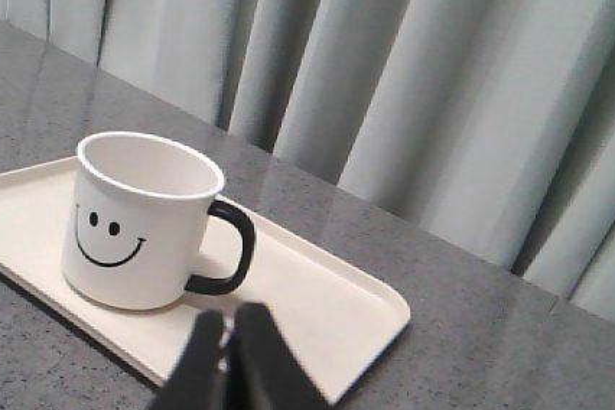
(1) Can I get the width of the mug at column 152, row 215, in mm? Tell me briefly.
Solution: Width-wise, the mug at column 152, row 215 comes in at 115 mm.
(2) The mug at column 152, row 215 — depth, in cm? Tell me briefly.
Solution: From the viewpoint of this photo, the mug at column 152, row 215 is 41 cm away.
